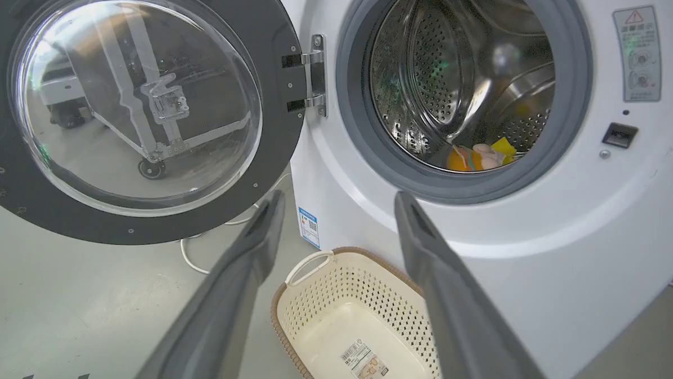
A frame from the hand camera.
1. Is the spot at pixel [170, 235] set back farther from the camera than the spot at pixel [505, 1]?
nope
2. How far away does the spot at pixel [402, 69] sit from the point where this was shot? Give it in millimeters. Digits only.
752
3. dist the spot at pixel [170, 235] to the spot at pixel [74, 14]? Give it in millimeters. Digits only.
330
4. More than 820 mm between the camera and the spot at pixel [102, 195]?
nope
